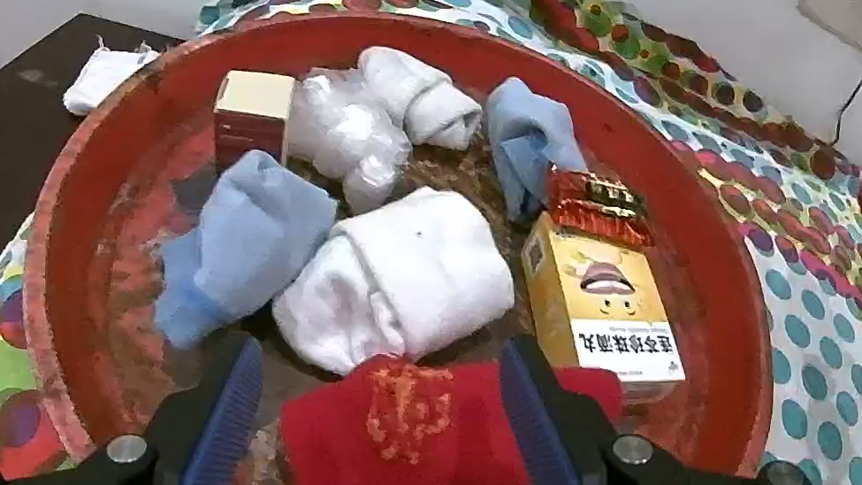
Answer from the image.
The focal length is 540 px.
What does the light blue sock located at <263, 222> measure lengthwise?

6.9 centimetres.

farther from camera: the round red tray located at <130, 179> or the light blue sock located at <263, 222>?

The round red tray.

